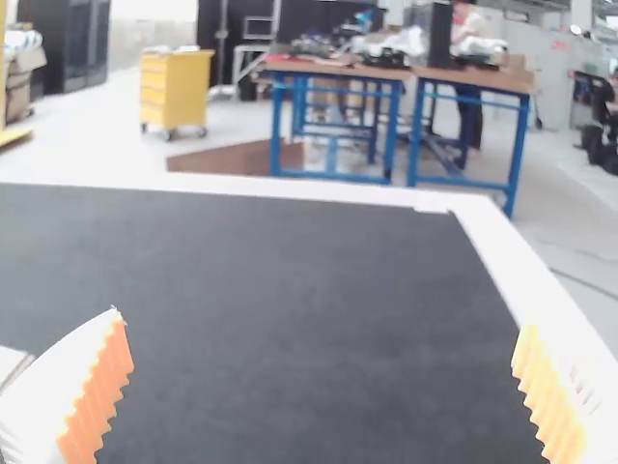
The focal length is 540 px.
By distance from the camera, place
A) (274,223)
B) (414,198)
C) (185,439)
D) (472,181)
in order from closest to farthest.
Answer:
(185,439)
(274,223)
(414,198)
(472,181)

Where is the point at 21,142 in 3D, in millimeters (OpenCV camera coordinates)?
(-3010, -1033, 4549)

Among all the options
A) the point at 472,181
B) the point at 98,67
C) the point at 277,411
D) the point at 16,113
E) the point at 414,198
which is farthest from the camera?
the point at 98,67

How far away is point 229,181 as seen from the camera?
1101 mm

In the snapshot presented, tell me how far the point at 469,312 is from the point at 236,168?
266.2 cm

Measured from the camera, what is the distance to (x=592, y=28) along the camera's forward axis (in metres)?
6.423

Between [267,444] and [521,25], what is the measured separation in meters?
7.591

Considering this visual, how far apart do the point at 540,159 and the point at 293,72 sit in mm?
3833

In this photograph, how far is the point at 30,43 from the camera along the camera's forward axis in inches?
208.74

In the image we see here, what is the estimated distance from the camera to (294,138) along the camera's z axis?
398.7 centimetres

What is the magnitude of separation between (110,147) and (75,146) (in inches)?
15.27

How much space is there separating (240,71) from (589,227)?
504.5 centimetres

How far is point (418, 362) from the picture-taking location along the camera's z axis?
0.522 m

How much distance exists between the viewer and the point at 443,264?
76.6 cm

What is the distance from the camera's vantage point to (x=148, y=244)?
0.754 m

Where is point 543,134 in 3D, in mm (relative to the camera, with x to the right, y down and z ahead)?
(3338, -1603, 7049)

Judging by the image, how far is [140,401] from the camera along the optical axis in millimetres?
426

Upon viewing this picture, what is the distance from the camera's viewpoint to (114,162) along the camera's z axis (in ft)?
12.707

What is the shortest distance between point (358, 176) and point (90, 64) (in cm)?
546.3

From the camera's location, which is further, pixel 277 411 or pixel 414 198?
pixel 414 198

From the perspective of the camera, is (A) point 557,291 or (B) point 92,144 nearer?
(A) point 557,291

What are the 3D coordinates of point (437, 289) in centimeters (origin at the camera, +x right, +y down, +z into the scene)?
(16.0, 6.0, 68.6)

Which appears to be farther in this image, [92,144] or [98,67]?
[98,67]
